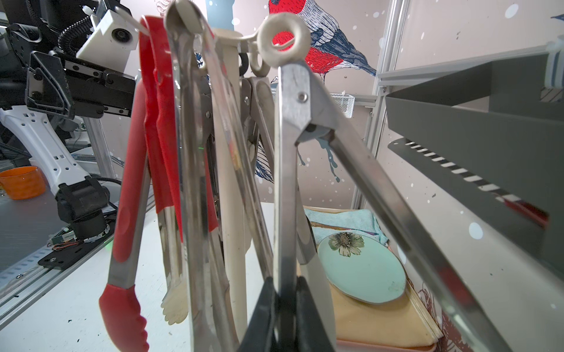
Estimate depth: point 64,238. Approx. 19.7 in
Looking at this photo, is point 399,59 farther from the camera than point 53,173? Yes
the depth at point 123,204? Approx. 5.1 in
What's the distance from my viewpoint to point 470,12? Approx. 13.1 in
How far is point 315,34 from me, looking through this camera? Approx. 23.4 in
